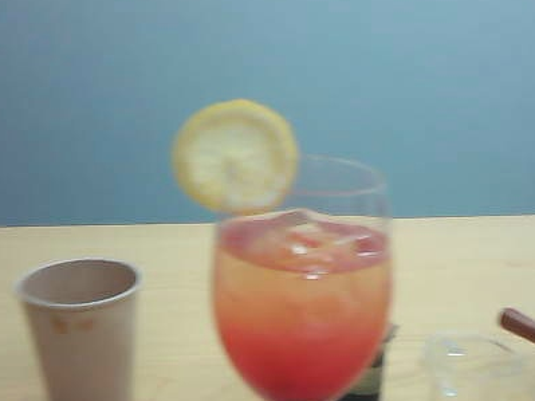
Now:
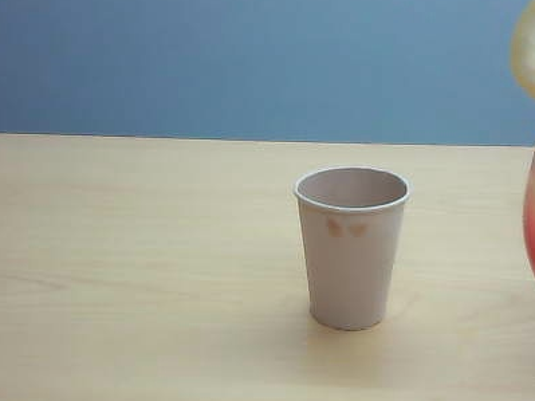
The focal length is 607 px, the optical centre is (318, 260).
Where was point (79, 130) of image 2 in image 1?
out of view
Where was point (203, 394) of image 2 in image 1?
out of view
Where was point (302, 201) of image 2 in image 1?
[24, 301]
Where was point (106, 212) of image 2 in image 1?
out of view
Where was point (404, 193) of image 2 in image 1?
[135, 283]
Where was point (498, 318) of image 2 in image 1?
[244, 392]
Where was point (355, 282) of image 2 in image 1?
[93, 377]
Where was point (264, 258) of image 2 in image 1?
[0, 359]
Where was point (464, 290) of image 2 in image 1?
[214, 367]
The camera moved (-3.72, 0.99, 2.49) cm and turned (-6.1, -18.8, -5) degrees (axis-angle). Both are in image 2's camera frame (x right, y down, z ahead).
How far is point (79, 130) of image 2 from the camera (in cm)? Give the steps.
Match in image 1: out of view, so can't triangulate
Depth by eye ≈ 80.4 cm
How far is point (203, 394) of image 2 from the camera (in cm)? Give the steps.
Match in image 1: out of view, so can't triangulate
Depth by eye ≈ 35.3 cm
